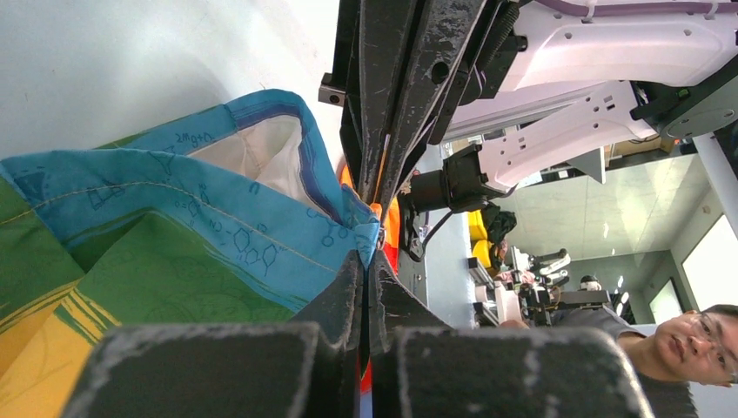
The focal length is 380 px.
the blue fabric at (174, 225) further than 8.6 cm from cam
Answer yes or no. Yes.
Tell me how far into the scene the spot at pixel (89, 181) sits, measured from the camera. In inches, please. The spot at pixel (89, 181) sits about 6.7 in away.
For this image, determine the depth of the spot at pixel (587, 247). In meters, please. Roughly 4.530 m.
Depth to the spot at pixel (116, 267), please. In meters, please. The spot at pixel (116, 267) sits about 0.172 m away.
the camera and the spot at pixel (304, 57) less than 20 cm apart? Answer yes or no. No.
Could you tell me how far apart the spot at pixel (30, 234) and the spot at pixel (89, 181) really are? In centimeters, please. I'd say 3.2 cm.
